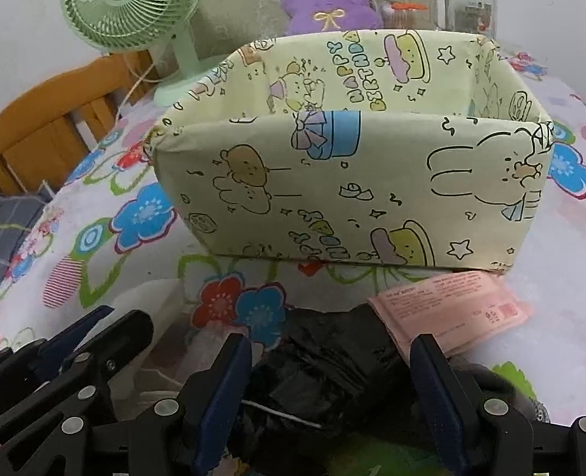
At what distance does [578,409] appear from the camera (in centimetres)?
10.3

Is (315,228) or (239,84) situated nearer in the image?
(315,228)

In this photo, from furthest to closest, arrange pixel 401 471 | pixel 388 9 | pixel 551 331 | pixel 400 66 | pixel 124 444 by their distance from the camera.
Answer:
pixel 388 9, pixel 400 66, pixel 551 331, pixel 401 471, pixel 124 444

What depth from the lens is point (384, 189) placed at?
0.141 metres

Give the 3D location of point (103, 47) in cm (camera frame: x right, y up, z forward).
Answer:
(-28.0, 27.5, 37.1)

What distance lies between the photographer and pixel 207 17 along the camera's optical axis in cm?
52.2

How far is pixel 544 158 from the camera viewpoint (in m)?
0.105

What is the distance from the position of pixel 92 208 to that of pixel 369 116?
1.066ft

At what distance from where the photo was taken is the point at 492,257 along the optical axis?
0.500ft

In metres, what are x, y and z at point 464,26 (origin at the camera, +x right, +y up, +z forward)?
(0.226, 0.299, 0.353)

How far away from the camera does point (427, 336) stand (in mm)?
102

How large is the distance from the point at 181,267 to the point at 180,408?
165 mm

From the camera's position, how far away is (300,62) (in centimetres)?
24.5

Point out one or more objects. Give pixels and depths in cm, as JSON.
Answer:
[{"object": "flat pink packet", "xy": [457, 312], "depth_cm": 13.5}, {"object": "open box", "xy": [349, 188], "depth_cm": 14.7}]

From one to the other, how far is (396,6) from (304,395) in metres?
0.516

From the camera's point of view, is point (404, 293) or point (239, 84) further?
point (239, 84)

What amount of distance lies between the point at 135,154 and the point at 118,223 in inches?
5.44

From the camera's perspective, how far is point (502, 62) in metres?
0.148
